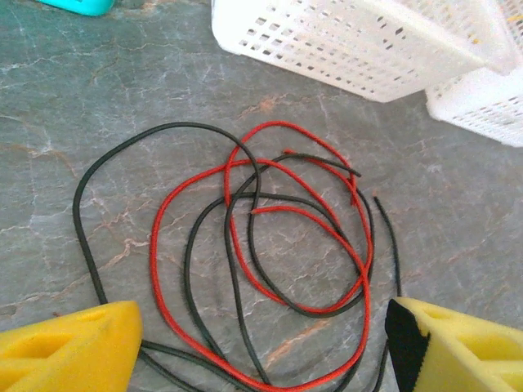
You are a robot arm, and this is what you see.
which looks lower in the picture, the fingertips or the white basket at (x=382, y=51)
the fingertips
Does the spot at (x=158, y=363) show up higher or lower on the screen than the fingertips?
lower
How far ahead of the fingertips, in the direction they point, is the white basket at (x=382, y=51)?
roughly 0.190 m
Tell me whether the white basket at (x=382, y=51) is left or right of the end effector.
right
